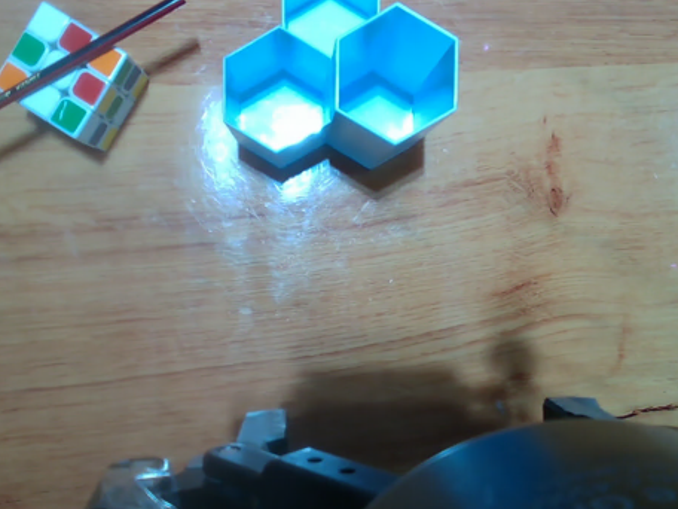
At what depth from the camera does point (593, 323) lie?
439mm

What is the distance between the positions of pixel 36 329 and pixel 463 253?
0.901 ft

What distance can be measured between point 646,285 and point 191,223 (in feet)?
0.95

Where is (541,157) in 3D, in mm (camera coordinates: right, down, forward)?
(127, -61, 435)

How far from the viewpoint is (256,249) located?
0.42 metres

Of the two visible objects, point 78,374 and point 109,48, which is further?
point 78,374

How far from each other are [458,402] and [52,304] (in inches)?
10.44

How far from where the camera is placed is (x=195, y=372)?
423 millimetres

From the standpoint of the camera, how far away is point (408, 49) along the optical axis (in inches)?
13.97

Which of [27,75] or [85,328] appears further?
[85,328]

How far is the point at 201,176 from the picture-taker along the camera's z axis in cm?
42.1

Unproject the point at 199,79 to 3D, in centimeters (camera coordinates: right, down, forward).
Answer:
(-8.7, -11.0, 41.9)

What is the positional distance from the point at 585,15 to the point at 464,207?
0.14 metres

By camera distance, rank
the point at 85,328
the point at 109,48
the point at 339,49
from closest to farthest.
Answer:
1. the point at 339,49
2. the point at 109,48
3. the point at 85,328

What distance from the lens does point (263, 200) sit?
42.3cm

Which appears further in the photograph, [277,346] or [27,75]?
[277,346]

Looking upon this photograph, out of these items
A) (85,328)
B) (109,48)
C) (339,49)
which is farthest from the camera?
(85,328)

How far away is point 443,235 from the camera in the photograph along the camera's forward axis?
1.414 feet

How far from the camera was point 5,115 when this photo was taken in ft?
1.35

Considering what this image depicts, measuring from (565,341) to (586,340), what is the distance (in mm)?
13

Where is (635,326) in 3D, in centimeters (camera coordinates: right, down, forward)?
(18.7, 4.6, 44.1)

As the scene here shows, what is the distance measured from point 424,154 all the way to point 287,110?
90 millimetres

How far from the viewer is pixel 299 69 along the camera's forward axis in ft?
1.30
